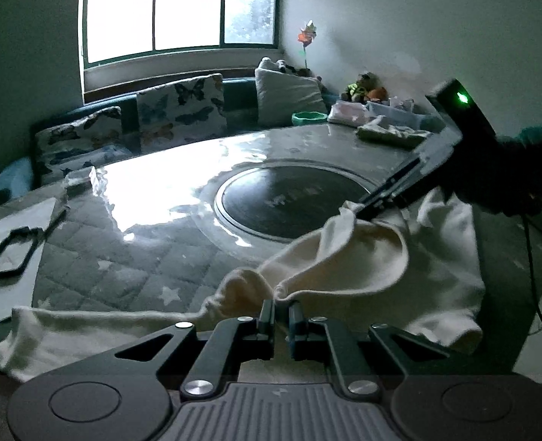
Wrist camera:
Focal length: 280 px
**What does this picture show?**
A black gripper reaches toward a crumpled pale cloth on a grey table, while another dark robotic arm with a small green light touches the cloth from the right.

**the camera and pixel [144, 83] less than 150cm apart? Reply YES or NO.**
NO

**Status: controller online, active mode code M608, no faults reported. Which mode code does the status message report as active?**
The active mode code is M608.

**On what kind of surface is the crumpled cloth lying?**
It is lying on a grey tabletop.

